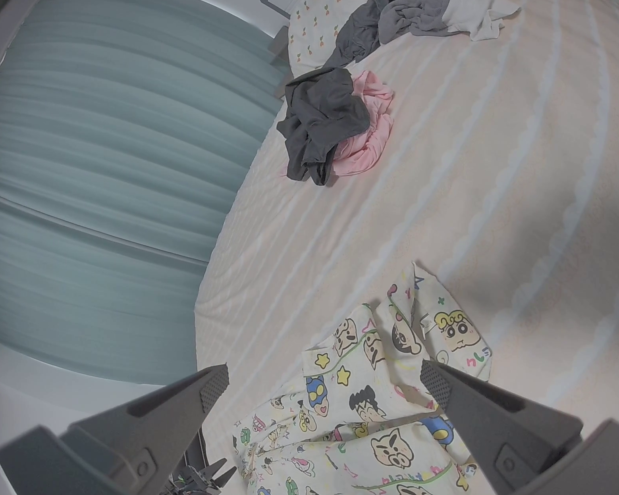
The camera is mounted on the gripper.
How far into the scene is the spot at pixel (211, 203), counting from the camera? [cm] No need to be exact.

137

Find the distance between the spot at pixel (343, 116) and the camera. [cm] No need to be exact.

32

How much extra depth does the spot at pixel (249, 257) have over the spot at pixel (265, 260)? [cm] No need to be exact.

10

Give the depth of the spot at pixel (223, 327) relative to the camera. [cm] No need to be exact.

72

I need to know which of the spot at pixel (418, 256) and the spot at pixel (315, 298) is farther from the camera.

spot at pixel (315, 298)

